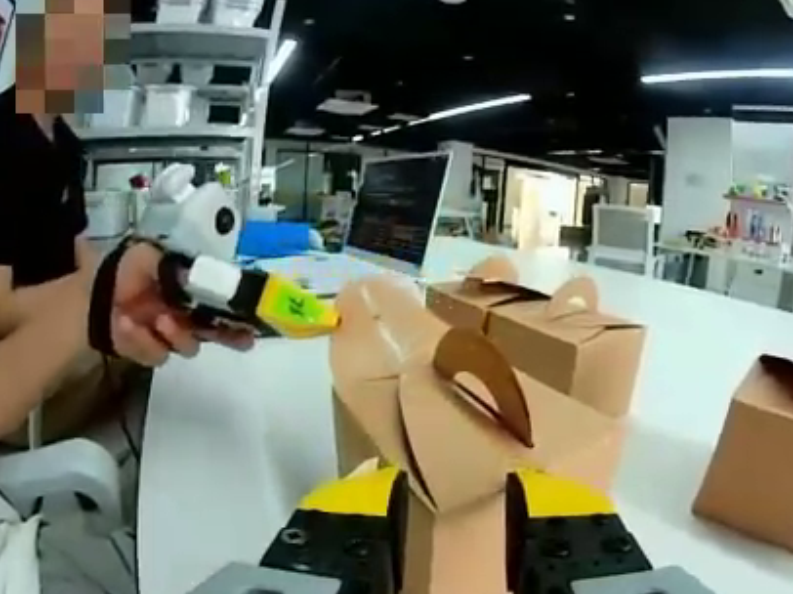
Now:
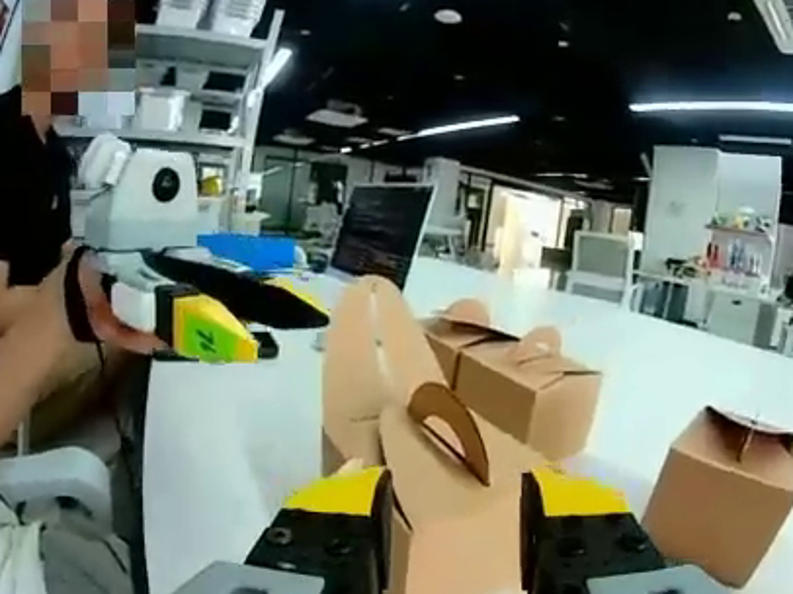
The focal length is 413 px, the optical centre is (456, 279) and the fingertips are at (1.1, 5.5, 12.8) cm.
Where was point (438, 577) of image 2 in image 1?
[470, 566]
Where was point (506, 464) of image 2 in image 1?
[551, 421]
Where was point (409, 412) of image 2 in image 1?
[435, 369]
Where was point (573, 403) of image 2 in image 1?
[616, 358]
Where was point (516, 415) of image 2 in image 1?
[557, 369]
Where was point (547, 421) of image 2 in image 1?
[591, 376]
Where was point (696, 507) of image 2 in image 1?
[764, 463]
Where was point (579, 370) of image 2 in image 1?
[620, 324]
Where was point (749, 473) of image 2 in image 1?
out of view
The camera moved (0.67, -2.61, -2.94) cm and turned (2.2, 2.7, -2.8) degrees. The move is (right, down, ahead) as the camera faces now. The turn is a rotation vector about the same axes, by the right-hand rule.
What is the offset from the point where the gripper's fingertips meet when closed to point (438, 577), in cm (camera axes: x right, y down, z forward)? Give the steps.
In image 1: (470, 566)
Lens distortion: too large to triangulate
Depth ≈ 14.7 cm
Right of the camera ≈ -0.8 cm
Down from the camera ≈ 13.1 cm
From the fingertips = (right, down, depth) - fingertips = (-0.8, 13.1, 14.7) - (1.1, 5.5, 12.8) = (-1.9, 7.6, 1.9) cm
Between the fingers? no
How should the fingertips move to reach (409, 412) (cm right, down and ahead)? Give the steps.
In image 1: (435, 369)
Lens distortion: too large to triangulate
Depth ≈ 20.3 cm
Right of the camera ≈ -2.4 cm
Down from the camera ≈ 6.8 cm
From the fingertips = (right, down, depth) - fingertips = (-2.4, 6.8, 20.3) - (1.1, 5.5, 12.8) = (-3.5, 1.3, 7.5) cm
Between the fingers? no
